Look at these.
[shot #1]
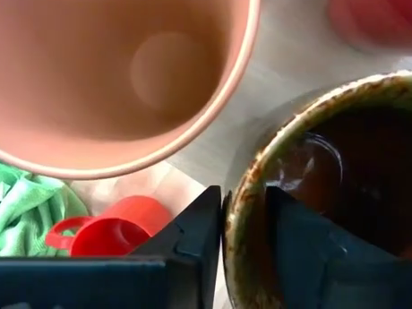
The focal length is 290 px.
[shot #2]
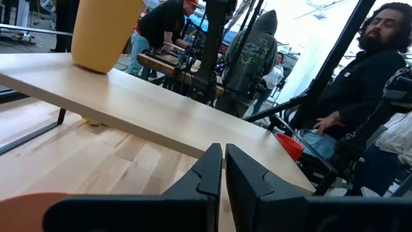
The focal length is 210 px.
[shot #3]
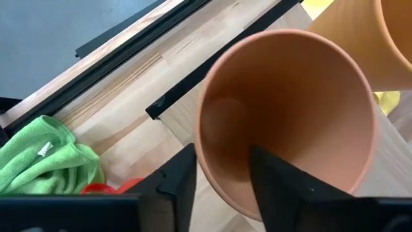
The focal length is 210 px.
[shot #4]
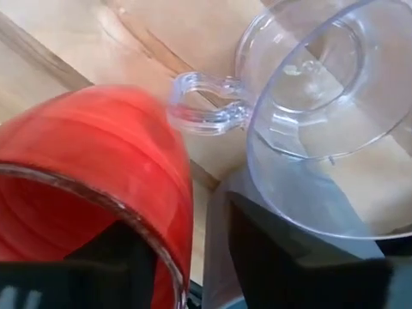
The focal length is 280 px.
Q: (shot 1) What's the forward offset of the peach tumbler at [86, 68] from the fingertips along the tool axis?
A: Around 1.7 in
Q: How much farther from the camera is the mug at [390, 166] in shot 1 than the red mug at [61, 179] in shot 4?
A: 3.1 in
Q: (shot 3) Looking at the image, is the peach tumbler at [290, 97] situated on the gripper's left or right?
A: Right
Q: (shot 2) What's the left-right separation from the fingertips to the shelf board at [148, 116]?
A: Left by 3.3 in
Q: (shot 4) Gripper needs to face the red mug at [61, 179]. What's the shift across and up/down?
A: Left by 1.4 in, then up by 1.1 in
